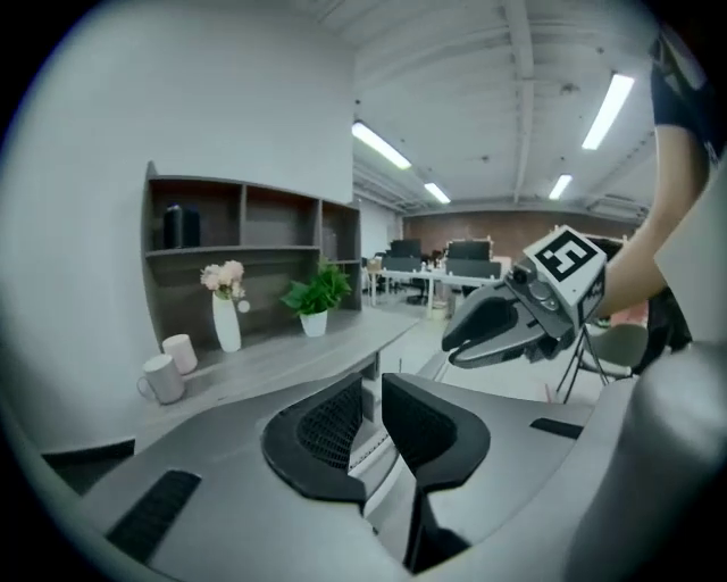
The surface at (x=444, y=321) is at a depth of 2.76 m.
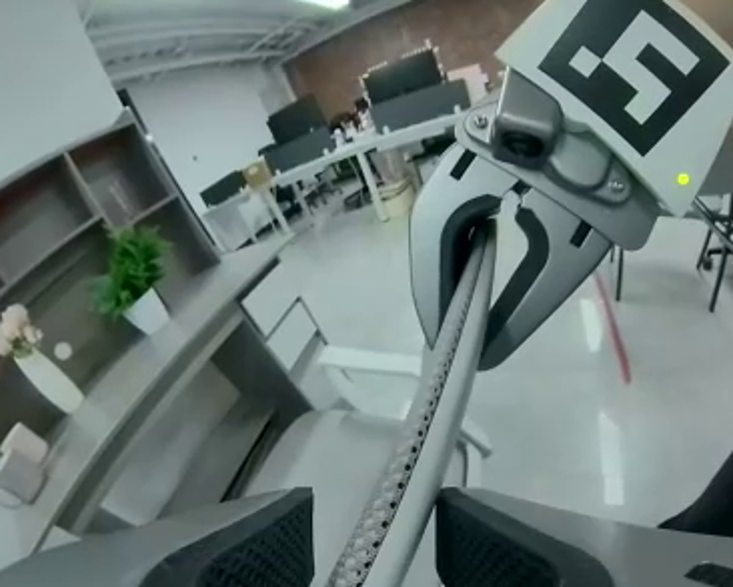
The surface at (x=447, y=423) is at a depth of 0.09 m.
